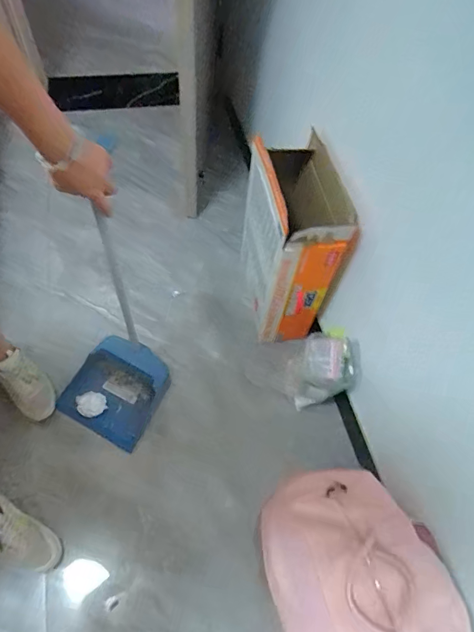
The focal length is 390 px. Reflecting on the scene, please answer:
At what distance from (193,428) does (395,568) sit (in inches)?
21.74

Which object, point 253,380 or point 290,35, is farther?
point 253,380

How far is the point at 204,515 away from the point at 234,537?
8.8 centimetres

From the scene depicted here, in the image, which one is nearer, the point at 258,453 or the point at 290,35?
the point at 290,35

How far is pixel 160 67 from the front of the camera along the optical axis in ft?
6.326

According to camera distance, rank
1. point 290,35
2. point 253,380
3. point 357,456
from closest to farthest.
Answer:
point 290,35 → point 357,456 → point 253,380

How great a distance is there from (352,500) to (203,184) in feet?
3.925

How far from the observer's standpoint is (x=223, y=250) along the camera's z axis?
1411mm

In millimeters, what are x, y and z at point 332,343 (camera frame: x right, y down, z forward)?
(240, 69, 977)

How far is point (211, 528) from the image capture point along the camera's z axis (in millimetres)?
962

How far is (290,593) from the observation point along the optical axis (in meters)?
0.782

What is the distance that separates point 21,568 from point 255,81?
4.302 ft

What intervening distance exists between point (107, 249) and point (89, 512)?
81.9 centimetres

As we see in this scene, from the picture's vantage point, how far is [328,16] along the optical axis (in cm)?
58.7

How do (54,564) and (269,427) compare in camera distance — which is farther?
(269,427)

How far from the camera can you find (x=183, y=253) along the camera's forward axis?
1.366m

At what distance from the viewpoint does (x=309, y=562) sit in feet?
2.592

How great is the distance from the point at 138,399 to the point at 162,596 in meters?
0.455

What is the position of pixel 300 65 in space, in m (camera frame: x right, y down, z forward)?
(0.136, -0.534, 0.832)

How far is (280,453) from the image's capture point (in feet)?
3.425

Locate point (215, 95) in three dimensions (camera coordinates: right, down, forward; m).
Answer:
(-0.069, -0.711, 1.261)

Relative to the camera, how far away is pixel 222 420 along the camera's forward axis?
1.096 m

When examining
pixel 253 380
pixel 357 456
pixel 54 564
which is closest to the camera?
pixel 54 564
